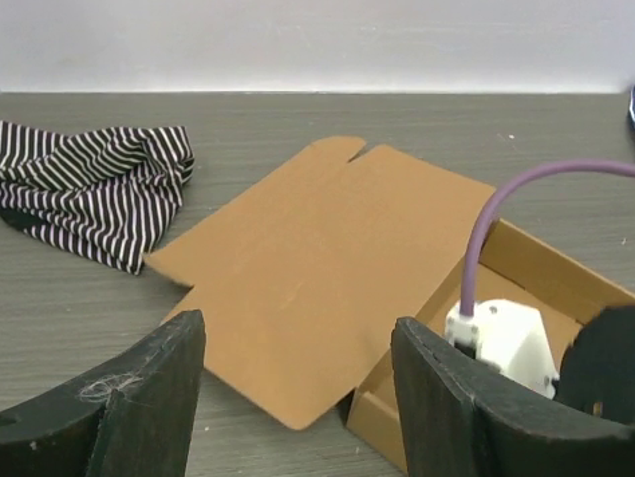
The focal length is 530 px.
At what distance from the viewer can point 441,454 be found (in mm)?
95

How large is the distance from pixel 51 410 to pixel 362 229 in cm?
45.0

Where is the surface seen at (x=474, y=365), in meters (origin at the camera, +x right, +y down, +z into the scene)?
(0.031, 0.025, 0.104)

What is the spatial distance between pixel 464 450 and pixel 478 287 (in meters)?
0.49

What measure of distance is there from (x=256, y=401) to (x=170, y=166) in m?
0.28

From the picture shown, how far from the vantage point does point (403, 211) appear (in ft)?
1.75

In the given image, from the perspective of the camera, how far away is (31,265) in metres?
0.51

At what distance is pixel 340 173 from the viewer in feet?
1.92

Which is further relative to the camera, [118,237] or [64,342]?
[118,237]

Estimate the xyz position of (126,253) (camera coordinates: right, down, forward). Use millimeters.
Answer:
(-190, 15, 516)

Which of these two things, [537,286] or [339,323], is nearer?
[339,323]

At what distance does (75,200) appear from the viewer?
1.747ft

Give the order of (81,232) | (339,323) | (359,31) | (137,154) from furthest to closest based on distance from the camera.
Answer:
(359,31) > (137,154) > (81,232) > (339,323)

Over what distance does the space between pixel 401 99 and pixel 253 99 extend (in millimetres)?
216

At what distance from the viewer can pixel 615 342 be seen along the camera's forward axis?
22.3 centimetres

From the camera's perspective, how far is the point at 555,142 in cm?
75.5

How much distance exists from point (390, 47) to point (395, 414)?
551 millimetres

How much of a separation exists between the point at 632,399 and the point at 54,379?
0.42 meters

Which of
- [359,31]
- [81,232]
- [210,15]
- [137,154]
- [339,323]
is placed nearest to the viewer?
[339,323]

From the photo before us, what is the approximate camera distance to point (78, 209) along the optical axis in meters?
0.53

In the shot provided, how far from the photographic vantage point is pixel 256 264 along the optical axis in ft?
1.58

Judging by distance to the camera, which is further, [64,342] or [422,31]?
[422,31]

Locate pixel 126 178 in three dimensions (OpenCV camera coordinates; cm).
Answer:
(-21.2, -6.6, 57.9)
